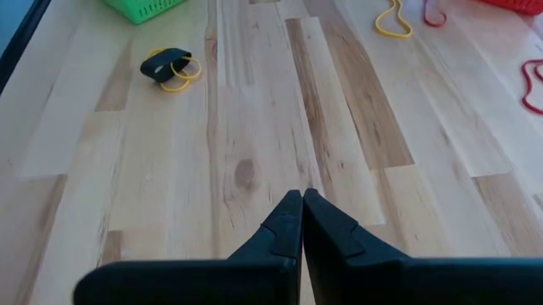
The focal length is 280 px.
<question>What depth would a depth sensor at the camera report for the spot at pixel (423, 32)? Use cm.</question>
<answer>34.6</answer>
<question>What depth would a depth sensor at the camera report for the spot at pixel (74, 143)? Use cm.</question>
<answer>26.3</answer>
<question>What depth would a depth sensor at the camera report for the spot at pixel (200, 244)? Use cm.</question>
<answer>21.3</answer>
<question>What depth would a depth sensor at the camera report for the spot at pixel (44, 159)? Use cm.</question>
<answer>25.4</answer>
<question>What depth would a depth sensor at the camera report for the spot at pixel (334, 94)? Use cm.</question>
<answer>29.2</answer>
<question>What depth would a depth sensor at the camera report for the spot at pixel (147, 139)? Use cm.</question>
<answer>26.5</answer>
<question>please estimate depth for the spot at pixel (359, 49)
Use cm.</question>
<answer>33.0</answer>
